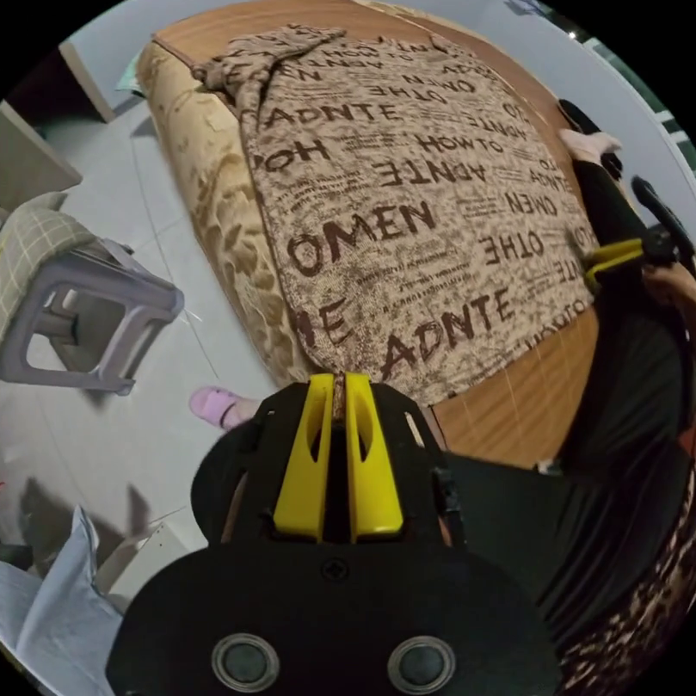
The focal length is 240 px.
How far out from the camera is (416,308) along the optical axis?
0.748 feet

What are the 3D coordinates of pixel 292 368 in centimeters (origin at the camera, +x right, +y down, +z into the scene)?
(-4.5, 1.6, 19.4)

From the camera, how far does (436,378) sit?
0.753 feet

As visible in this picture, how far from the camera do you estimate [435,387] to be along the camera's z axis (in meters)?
0.23

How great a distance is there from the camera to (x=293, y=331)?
18.7 cm

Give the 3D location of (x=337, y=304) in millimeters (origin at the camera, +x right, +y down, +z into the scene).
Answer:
(-8, -36, 200)

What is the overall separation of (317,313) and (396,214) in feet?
0.45

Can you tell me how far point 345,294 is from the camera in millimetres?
203

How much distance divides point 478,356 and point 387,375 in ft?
0.35

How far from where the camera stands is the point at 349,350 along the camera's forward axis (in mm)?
202

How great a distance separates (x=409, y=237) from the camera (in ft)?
0.76

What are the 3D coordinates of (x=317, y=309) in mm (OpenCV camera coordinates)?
(-25, -31, 193)

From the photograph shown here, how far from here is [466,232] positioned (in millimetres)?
251

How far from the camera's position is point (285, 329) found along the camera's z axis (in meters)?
0.19

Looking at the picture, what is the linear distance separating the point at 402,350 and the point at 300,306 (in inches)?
3.85

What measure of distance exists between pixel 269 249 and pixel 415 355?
0.16m

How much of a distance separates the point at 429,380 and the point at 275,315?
0.15 meters

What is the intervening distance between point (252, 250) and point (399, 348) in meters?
0.15
